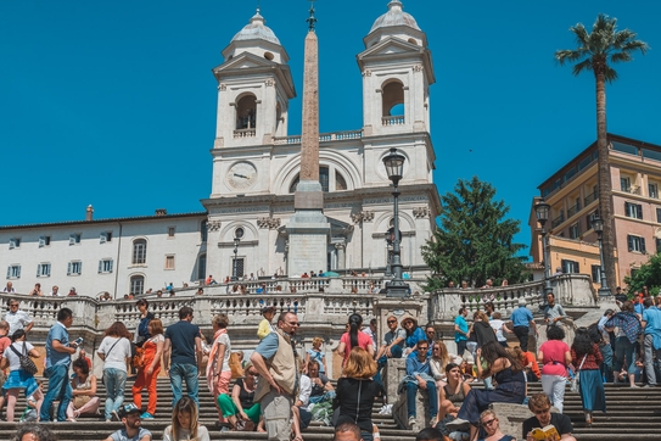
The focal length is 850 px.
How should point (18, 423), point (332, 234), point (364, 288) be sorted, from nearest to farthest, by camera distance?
point (18, 423), point (364, 288), point (332, 234)

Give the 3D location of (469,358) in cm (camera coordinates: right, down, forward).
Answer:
(320, 319, 1957)

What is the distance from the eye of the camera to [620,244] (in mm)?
66905

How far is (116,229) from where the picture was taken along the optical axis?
7057 centimetres

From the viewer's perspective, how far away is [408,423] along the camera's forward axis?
13256 millimetres

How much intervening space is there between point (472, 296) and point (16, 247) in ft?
180

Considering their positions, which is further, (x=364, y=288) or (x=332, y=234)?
(x=332, y=234)

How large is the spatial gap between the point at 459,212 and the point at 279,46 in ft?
98.8

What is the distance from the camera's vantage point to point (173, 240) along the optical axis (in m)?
69.1

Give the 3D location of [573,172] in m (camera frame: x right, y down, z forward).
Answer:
(20.99, -4.13, 73.99)

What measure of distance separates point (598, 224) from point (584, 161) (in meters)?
44.0

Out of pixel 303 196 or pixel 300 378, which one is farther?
pixel 303 196

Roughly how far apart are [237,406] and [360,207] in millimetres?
51806

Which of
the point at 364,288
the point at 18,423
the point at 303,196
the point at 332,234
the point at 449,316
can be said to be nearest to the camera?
the point at 18,423

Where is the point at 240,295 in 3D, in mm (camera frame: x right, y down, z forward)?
(-2853, 2369, 26652)

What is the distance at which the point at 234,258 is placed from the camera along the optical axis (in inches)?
2493

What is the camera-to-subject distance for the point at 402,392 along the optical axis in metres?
13.4

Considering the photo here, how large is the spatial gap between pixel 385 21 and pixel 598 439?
61.7 meters

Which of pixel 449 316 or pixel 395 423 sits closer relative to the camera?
pixel 395 423

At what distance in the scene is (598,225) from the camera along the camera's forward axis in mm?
30602

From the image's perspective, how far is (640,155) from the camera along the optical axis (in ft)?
231

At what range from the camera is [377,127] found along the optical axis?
220 ft

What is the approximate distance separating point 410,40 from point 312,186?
2612 centimetres
